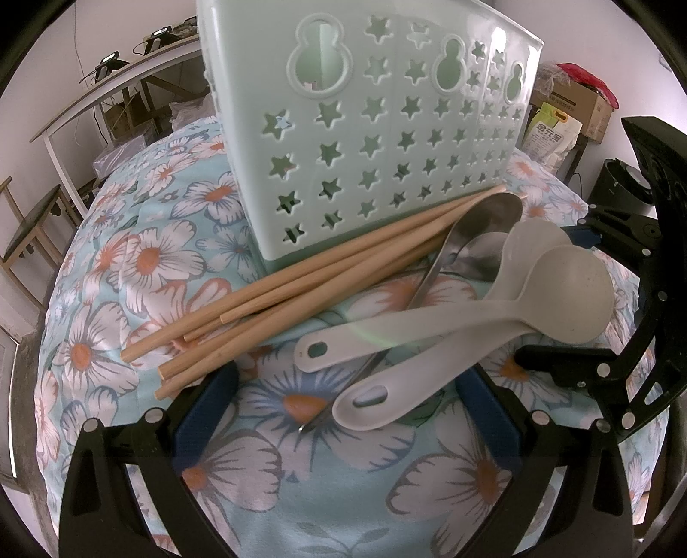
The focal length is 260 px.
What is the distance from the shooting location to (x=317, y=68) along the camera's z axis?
6.7cm

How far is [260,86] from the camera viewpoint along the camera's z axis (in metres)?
0.06

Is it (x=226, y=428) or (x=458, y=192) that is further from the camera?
(x=458, y=192)

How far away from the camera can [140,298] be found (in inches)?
4.54

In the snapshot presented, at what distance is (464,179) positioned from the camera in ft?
0.50

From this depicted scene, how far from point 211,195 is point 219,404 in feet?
0.52

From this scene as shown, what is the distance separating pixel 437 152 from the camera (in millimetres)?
124

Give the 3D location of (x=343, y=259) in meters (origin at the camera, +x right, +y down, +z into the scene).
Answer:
(0.000, -0.014, 0.133)

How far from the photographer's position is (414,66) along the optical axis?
0.08 meters

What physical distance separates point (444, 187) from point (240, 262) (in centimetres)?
13.5

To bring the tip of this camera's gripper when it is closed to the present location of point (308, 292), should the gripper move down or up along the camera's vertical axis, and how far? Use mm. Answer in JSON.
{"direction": "up", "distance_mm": 33}

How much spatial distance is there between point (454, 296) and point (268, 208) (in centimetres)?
10.5

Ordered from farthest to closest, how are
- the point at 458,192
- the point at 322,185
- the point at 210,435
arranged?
the point at 458,192, the point at 322,185, the point at 210,435

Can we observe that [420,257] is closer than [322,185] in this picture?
No

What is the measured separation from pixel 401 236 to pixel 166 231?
0.508 feet

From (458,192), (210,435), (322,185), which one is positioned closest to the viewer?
(210,435)

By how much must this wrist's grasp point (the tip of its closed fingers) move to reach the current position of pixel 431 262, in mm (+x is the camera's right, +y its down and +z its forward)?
(50, -49, 16)

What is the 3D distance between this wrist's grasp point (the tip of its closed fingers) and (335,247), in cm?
5.6

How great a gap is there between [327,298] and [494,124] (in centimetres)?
15.0

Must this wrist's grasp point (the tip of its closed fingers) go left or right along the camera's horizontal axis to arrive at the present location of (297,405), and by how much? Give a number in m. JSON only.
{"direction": "left", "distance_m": 0.020}

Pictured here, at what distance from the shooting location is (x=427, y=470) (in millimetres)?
89

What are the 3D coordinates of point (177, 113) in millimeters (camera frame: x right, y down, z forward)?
(-852, -886, 918)

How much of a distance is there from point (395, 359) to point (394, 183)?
0.288 ft

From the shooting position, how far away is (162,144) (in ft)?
0.90

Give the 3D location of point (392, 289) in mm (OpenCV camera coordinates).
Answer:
(25, 1, 137)

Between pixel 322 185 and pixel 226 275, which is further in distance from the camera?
pixel 226 275

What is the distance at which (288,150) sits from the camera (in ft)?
0.29
